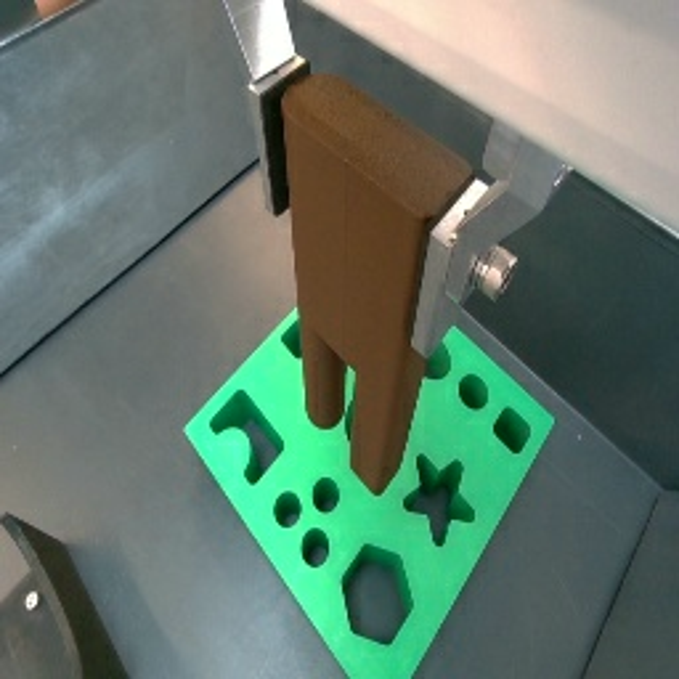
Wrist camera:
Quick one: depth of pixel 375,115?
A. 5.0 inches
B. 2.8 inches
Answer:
A
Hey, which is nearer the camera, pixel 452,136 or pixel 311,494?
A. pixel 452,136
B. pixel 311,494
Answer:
B
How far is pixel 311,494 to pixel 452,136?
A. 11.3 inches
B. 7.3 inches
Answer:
A
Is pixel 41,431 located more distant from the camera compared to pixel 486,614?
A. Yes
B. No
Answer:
A
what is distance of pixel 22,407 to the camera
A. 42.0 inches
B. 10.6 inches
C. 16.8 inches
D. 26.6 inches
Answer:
C
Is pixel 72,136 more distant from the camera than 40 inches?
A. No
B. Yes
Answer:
A
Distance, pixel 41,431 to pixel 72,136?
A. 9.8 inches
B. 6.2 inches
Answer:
A
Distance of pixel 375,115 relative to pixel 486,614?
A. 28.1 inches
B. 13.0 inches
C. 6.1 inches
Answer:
B
